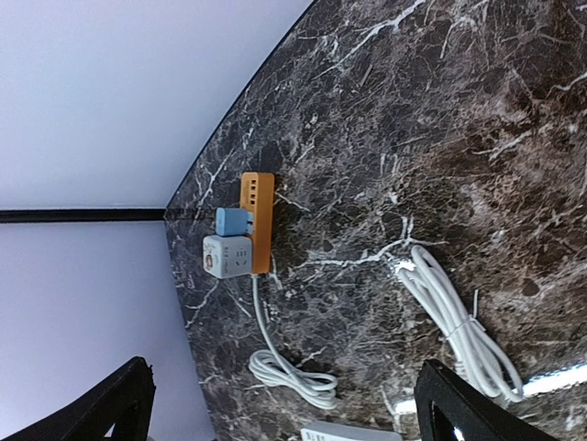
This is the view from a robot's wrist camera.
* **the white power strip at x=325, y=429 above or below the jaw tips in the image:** below
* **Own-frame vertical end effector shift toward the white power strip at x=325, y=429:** down
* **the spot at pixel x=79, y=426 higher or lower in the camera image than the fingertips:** lower
